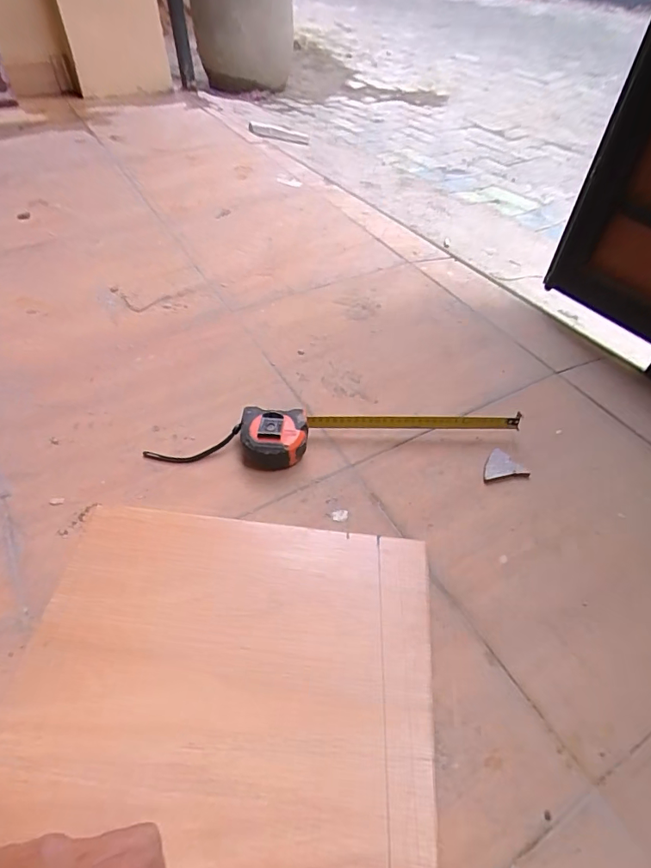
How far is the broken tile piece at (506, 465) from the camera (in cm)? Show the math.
Opposite edges: (482, 473), (530, 473)
Physical span ≈ 6.4 cm
Apparent span = 530 − 482 = 48 px
Focal length ≈ 480 px
Distance = focal length × physical span / apparent span = 480 × 6.4 / 48 = 64.0 cm
